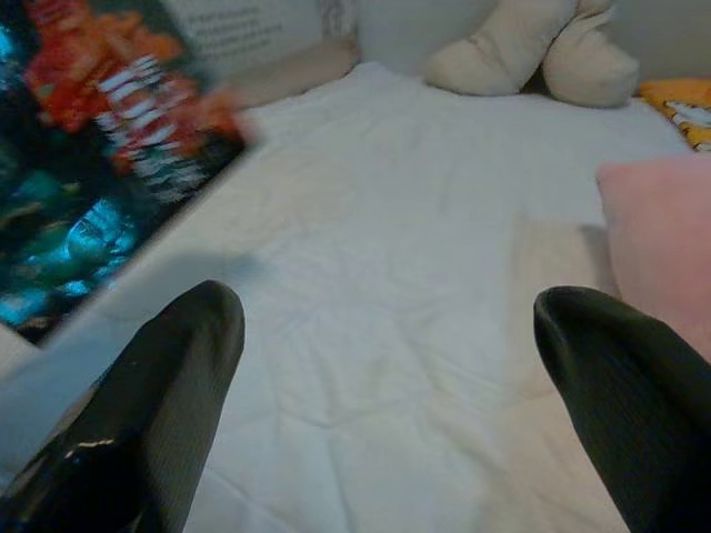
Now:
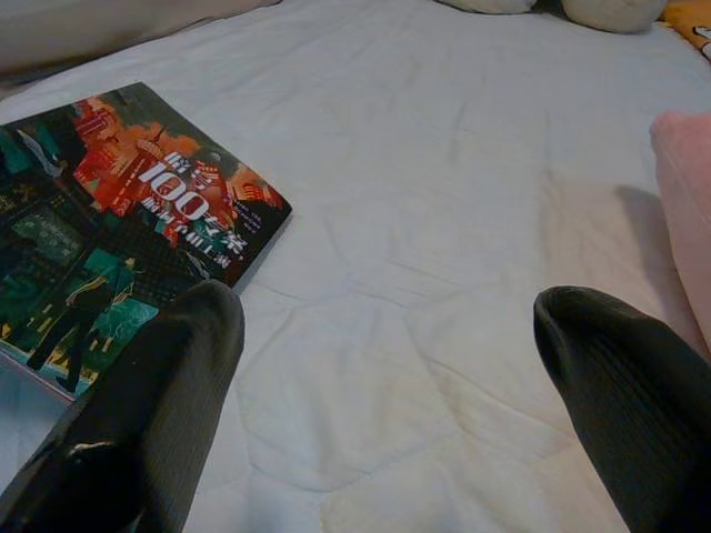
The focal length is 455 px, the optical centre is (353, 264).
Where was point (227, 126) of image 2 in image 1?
[260, 185]
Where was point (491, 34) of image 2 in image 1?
[483, 112]
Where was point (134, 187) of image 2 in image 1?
moved
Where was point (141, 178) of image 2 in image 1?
moved
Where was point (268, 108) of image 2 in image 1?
[293, 172]
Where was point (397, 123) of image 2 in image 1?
[397, 182]
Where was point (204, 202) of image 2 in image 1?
moved
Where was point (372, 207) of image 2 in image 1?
[374, 241]
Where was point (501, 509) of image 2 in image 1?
[463, 440]
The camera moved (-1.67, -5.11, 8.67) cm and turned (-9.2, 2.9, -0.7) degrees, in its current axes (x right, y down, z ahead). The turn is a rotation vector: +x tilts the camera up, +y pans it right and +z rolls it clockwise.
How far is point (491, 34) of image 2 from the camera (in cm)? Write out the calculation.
Match in image 1: (483, 112)
Lens distortion: small
With the camera's turn undone = (483, 112) rotated by (9.2, -2.9, 0.7) degrees = (469, 30)
Shift in x = 469 - 491 = -22 px
Pixels from centre = 469 - 353 = 116 px
Depth = (focal length * move right - pixels from centre * move ahead) / shift = (455 * (-1.67) - 116 * 8.67) / (-22) = (-759.85 - 1005.72) / (-22) = -1765.57 / (-22) = 80.3 cm
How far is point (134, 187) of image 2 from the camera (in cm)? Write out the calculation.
Match in image 1: it moved, so can't triangulate
Depth ~ 26.8 cm
